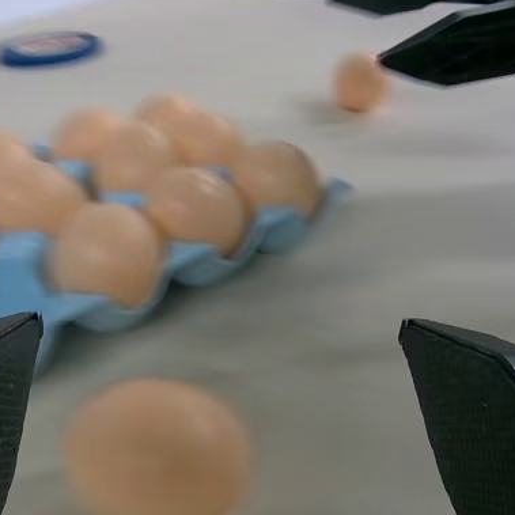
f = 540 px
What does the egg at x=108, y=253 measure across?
About 0.042m, judging by the image.
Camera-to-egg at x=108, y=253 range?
0.204m.
